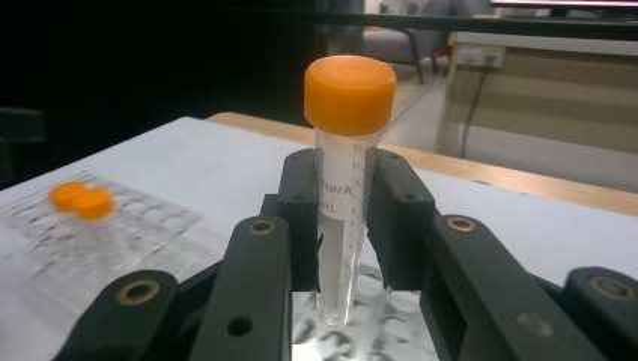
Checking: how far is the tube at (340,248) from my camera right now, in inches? 3.8
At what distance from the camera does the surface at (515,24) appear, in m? 1.038
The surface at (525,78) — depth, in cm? 132.6
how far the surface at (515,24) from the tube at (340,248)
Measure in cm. 124.3
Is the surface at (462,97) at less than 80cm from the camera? No
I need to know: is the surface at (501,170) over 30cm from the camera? Yes
